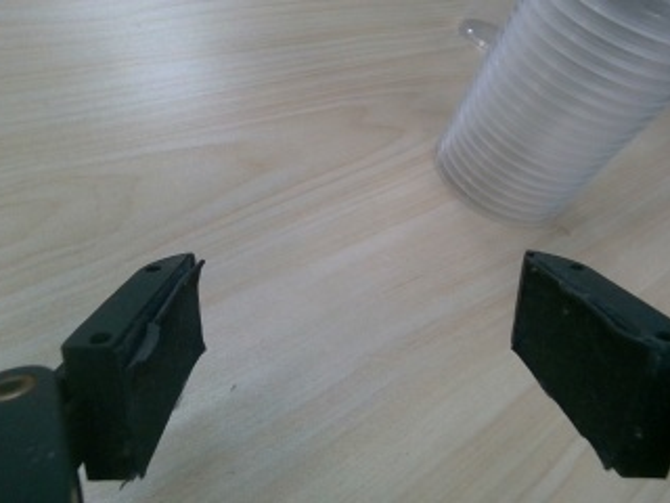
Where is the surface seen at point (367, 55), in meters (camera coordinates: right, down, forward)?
(0.019, -0.117, 0.272)

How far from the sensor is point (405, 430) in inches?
5.90

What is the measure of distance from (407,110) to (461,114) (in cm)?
4.7

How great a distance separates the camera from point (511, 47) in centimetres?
17.7

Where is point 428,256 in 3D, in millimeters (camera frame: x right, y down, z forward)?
(39, 2, 195)

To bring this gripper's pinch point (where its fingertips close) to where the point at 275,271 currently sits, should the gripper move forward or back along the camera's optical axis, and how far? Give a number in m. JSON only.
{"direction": "forward", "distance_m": 0.057}

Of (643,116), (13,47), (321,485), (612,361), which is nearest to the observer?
(612,361)

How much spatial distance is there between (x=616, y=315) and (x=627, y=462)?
2.2 centimetres

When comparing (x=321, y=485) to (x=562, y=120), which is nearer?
(x=321, y=485)

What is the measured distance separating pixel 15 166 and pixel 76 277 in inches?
2.22

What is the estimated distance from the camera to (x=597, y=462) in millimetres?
162

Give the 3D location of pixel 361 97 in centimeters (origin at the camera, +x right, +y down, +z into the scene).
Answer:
(1.4, -8.3, 24.7)

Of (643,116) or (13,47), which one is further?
(13,47)

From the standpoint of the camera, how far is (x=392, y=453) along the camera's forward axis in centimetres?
14.5

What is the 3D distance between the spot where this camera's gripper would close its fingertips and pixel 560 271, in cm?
4.6

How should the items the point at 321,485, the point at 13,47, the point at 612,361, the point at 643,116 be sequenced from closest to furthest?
the point at 612,361, the point at 321,485, the point at 643,116, the point at 13,47

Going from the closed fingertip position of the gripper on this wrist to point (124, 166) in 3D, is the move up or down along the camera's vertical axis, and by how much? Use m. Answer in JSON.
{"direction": "up", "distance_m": 0.042}

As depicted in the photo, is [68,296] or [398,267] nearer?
[68,296]

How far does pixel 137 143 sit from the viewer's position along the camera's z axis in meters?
0.188

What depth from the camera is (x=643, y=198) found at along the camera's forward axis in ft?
0.859

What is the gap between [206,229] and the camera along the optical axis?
0.568 feet

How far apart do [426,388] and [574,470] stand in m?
0.057

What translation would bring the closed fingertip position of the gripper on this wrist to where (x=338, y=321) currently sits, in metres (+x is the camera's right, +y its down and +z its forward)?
(-0.003, 0.018, 0.052)

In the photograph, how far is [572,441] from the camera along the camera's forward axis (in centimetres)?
16.4

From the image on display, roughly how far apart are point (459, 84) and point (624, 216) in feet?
0.389

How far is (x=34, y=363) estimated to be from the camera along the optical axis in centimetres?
13.1
